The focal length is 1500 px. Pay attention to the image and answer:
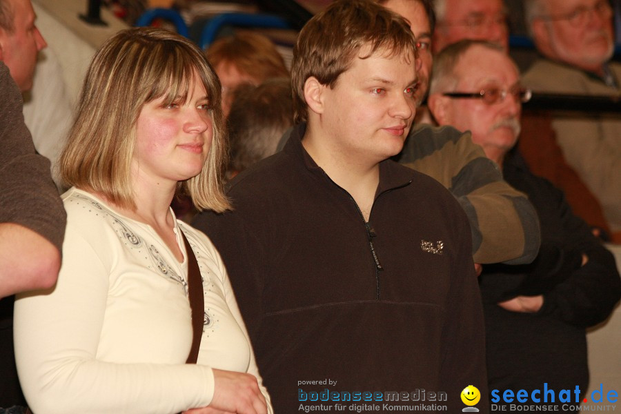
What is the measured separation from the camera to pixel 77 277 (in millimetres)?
3416

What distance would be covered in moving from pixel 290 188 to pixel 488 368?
1898mm

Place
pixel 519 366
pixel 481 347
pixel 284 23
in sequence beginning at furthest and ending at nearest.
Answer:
pixel 284 23, pixel 519 366, pixel 481 347

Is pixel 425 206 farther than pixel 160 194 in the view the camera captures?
Yes

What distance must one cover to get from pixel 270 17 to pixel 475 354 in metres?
5.99

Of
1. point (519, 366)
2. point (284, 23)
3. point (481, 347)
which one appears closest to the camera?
point (481, 347)

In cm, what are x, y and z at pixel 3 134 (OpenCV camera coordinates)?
(-70, -17, 346)

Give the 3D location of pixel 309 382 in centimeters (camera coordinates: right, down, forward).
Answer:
(0, 51, 437)

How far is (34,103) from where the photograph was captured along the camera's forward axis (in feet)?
25.4

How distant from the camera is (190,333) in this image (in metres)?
3.71

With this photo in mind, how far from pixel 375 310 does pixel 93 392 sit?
136 centimetres

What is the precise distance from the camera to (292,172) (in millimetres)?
4832

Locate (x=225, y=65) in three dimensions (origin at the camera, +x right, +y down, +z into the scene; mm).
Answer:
(-461, -766, 8133)

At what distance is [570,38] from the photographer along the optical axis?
11852mm

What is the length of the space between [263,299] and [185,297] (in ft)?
2.34

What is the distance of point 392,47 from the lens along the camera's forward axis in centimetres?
475

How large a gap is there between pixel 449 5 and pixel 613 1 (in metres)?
2.18

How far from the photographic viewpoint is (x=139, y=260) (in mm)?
3693

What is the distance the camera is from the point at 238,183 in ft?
15.7

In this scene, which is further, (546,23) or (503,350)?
(546,23)

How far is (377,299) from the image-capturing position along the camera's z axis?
178 inches

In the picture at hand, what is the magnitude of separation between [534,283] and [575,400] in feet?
1.77
